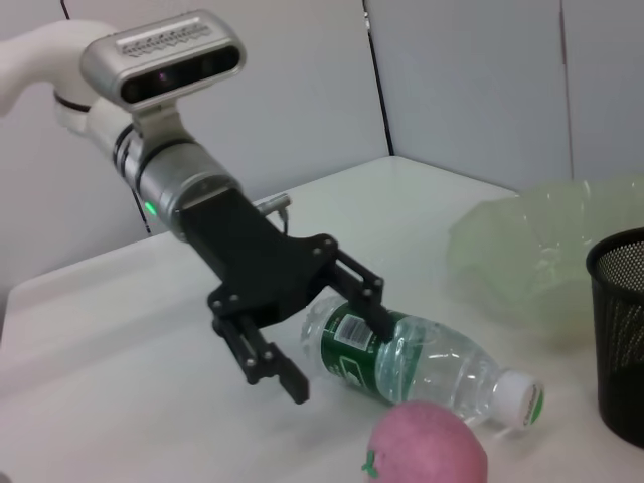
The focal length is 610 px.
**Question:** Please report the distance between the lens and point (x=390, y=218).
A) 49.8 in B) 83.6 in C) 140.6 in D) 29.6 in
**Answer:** D)

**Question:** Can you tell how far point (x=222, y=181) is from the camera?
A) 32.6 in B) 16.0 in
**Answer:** B)

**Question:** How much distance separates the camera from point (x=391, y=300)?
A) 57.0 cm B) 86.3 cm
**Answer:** A)

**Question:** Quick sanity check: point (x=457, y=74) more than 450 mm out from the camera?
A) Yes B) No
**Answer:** A)

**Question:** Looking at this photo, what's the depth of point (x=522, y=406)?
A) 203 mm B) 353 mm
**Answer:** B)

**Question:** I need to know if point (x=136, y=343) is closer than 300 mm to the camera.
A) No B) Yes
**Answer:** A)

